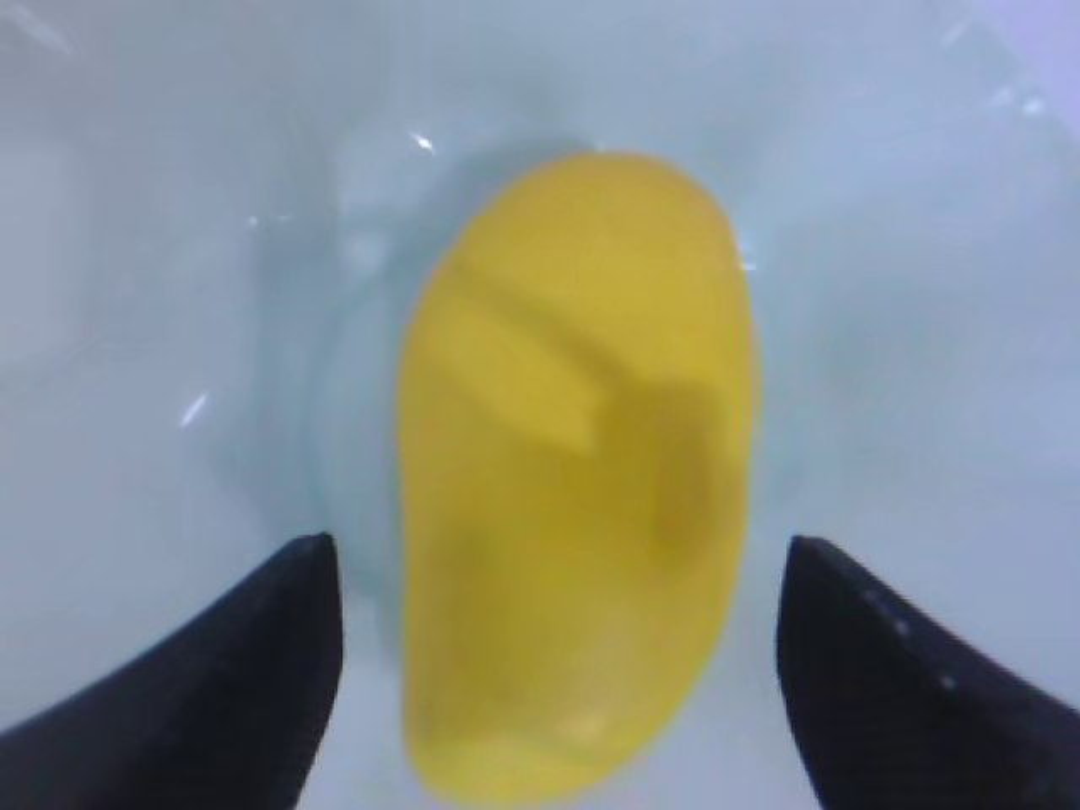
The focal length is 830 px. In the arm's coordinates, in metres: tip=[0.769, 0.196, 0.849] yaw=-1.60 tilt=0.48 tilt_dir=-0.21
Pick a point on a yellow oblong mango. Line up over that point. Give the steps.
Yellow oblong mango: pixel (572, 475)
Going straight down, the gripper lands at: (547, 580)
Offset right in the picture ≈ 0.004 m
Offset up in the picture ≈ 0.017 m
Picture right, in the arm's axes = (cos(yaw), sin(yaw)) = (cos(-1.60), sin(-1.60)) = (-0.029, -1.000)
Picture up, in the arm's axes = (-sin(yaw), cos(yaw)) = (1.000, -0.029)
Move = offset right · picture right + offset up · picture up = 0.004 · (-0.029, -1.000) + 0.017 · (1.000, -0.029) = (0.017, -0.004) m
New position = tip + move = (0.769, 0.196) + (0.017, -0.004) = (0.786, 0.192) m
Length of the move = √(0.017² + (-0.004)²) = 0.017 m
Lined up before the move (within 0.02 m)? 0.017 < 0.02, so yes
